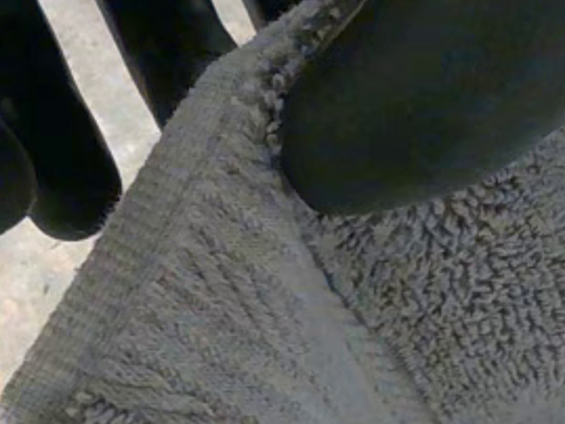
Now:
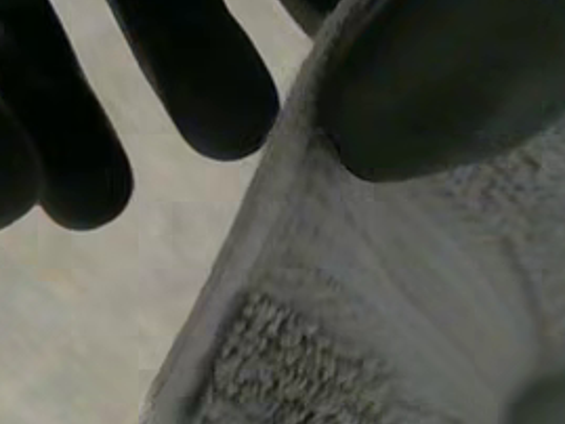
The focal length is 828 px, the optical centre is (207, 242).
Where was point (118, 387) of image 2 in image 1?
out of view
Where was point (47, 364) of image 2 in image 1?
out of view
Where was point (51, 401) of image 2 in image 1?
out of view
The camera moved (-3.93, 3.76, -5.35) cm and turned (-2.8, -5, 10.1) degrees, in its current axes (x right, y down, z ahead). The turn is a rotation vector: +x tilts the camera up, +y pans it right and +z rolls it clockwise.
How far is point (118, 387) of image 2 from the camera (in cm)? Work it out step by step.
Match in image 1: out of view, so can't triangulate
Depth by eye ~ 74.7 cm
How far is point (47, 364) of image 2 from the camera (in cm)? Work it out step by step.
Match in image 1: out of view, so can't triangulate
Depth by eye ~ 73.3 cm
